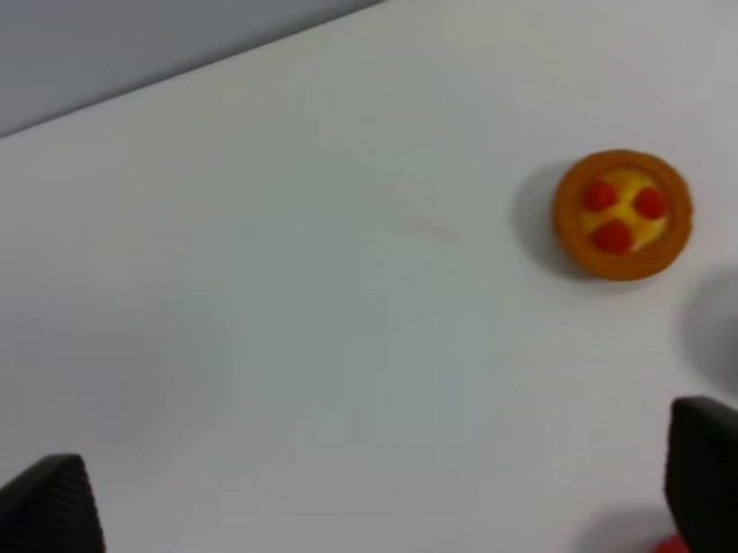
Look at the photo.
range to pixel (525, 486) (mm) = 393
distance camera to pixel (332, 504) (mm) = 406
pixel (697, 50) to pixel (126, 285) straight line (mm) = 392
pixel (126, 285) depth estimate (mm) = 462
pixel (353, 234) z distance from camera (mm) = 449
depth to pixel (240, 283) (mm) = 451
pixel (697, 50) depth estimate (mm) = 441
